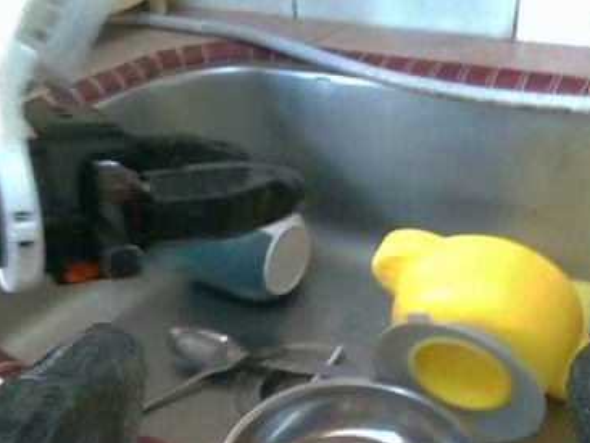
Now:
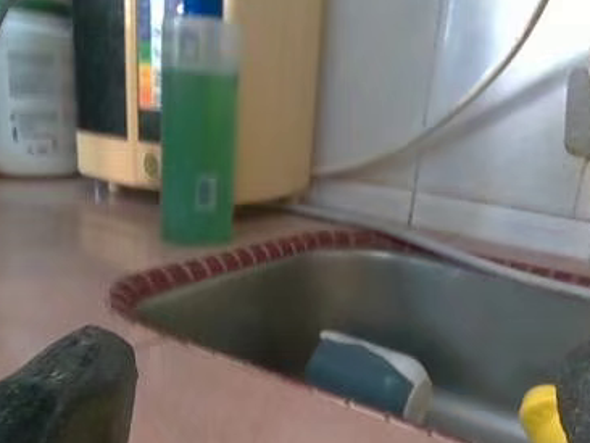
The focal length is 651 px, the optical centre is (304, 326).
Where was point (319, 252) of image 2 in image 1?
[164, 77]
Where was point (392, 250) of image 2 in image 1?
[254, 61]
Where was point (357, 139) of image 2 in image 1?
out of view
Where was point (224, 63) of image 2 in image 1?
out of view
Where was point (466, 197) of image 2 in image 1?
out of view
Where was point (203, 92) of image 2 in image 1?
out of view
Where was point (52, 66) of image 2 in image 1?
out of view
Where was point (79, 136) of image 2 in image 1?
out of view
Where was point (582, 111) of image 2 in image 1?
out of view
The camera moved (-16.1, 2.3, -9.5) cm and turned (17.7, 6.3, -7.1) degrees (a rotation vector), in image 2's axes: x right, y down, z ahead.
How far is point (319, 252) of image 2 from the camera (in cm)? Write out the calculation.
Match in image 1: (164, 77)
Lens distortion: small
Corrected for the turn = (164, 77) rotated by (-17.7, -6.3, 7.1) degrees = (118, 267)
Disparity in x = 118 - 319 = -201 px
Pixels from centre = 118 - 304 = -186 px
Depth = (focal length * move right - pixels from centre * move ahead) / disparity = (651 * (-16.1) - (-186) * (-9.5)) / (-201) = (-10481.1 - 1767) / (-201) = -12248.1 / (-201) = 60.9 cm
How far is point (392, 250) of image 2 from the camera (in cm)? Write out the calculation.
Match in image 1: (254, 61)
Lens distortion: small
Corrected for the turn = (254, 61) rotated by (-17.7, -6.3, 7.1) degrees = (206, 265)
Disparity in x = 206 - 392 = -186 px
Pixels from centre = 206 - 304 = -98 px
Depth = (focal length * move right - pixels from centre * move ahead) / disparity = (651 * (-16.1) - (-98) * (-9.5)) / (-186) = (-10481.1 - 931) / (-186) = -11412.1 / (-186) = 61.4 cm
